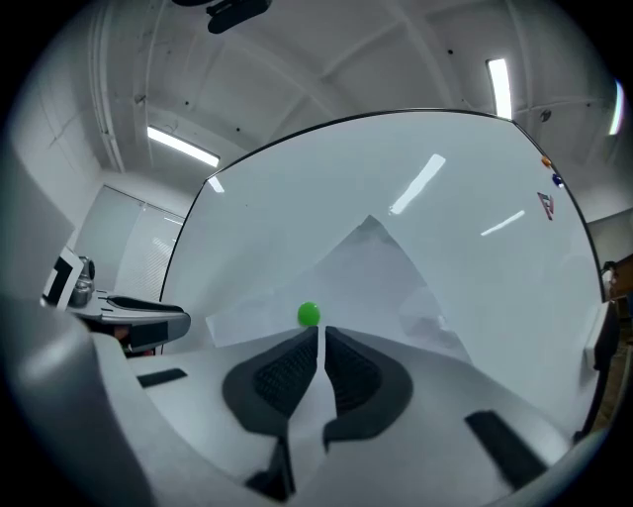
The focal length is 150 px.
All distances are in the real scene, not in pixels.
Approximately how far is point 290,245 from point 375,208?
14.4cm

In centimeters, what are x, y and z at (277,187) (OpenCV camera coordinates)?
(-9.3, -14.8, 31.6)

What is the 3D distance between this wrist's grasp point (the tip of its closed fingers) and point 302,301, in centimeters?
9.0

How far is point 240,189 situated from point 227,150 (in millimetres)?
3079

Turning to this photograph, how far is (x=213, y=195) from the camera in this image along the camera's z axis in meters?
0.47

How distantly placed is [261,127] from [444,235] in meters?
3.21

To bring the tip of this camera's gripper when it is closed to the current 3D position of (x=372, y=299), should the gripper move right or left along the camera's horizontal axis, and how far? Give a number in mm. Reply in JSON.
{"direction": "right", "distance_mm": 67}

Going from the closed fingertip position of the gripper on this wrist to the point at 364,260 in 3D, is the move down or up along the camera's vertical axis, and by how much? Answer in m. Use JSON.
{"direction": "up", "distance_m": 0.043}

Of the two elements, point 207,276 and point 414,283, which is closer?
point 414,283

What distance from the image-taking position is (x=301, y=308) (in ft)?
0.62

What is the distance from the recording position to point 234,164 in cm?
50.1

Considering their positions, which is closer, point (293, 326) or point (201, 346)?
point (293, 326)

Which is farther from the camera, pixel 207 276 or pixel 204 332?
pixel 207 276

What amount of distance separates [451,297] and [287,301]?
8.23 inches

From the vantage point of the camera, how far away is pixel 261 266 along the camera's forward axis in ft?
0.81

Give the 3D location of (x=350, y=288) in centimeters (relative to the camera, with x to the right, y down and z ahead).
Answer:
(3.8, 4.2, 17.2)

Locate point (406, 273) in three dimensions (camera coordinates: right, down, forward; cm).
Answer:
(10.0, 2.4, 15.5)

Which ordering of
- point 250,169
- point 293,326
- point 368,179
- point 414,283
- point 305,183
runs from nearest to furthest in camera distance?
point 414,283, point 293,326, point 368,179, point 305,183, point 250,169

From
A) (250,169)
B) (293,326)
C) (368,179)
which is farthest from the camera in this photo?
(250,169)

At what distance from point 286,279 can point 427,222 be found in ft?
0.71

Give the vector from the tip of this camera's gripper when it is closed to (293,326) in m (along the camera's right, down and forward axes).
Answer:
(-0.026, 0.045, 0.079)

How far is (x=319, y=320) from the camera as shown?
0.574ft

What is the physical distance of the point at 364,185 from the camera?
232 millimetres

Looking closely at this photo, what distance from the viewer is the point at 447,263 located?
0.484ft

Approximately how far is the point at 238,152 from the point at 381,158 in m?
3.26

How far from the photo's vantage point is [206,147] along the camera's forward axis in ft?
7.07

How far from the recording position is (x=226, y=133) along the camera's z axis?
2057mm
